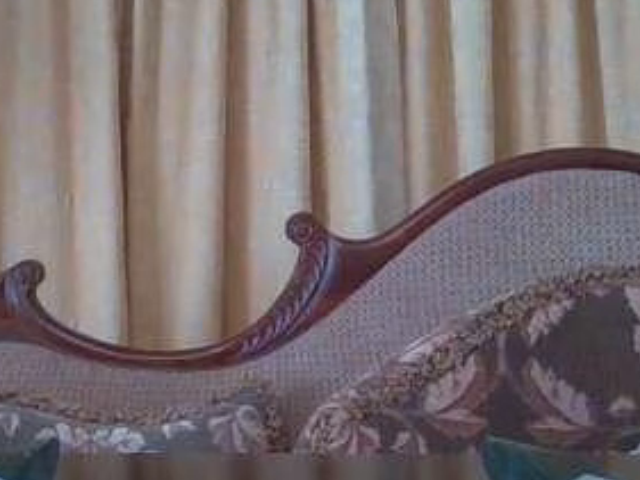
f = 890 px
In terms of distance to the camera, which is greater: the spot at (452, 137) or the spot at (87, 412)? the spot at (452, 137)
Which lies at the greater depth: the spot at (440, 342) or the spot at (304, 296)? the spot at (304, 296)
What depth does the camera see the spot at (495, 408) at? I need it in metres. 1.43m
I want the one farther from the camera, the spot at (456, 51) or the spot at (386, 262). the spot at (456, 51)
